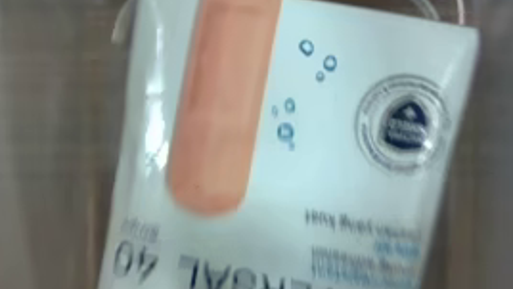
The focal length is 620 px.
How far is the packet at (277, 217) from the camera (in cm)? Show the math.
Real size ≈ 7.7 cm
Endpoints: (115, 190), (428, 243)
Apparent size = √((428 - 115)² + (243 - 190)²) = 317 px
Distance from the camera = focal length × real size / apparent size = 620 × 7.7 / 317 = 15.1 cm
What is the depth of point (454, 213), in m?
0.191
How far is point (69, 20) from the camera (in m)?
0.199
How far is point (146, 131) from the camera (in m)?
0.153
